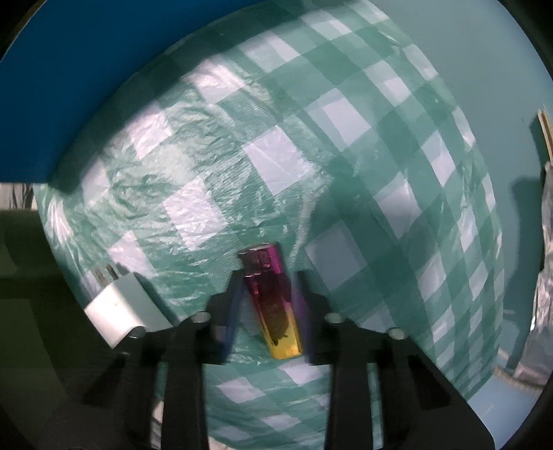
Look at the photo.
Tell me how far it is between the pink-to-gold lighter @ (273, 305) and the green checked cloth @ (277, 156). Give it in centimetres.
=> Around 8.4 centimetres.
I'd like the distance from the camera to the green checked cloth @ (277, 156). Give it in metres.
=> I'd estimate 0.118 metres.
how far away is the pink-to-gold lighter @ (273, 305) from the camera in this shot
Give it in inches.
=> 4.4 inches.
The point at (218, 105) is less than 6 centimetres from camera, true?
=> No
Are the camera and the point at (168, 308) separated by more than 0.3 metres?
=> No
